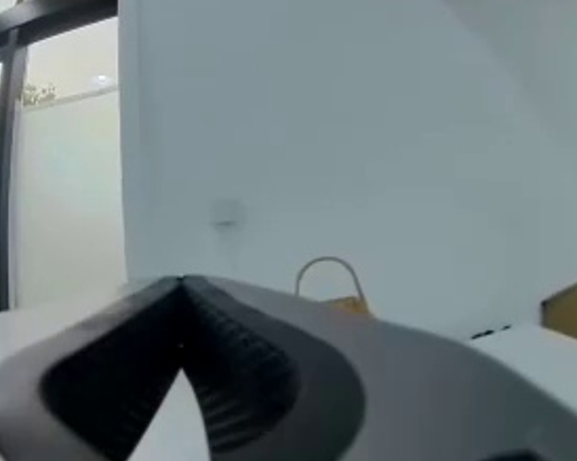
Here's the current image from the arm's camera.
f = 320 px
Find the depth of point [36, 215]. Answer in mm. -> 1394
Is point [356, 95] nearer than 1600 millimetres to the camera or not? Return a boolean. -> true
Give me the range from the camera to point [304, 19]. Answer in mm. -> 1083
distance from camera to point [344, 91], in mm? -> 1101
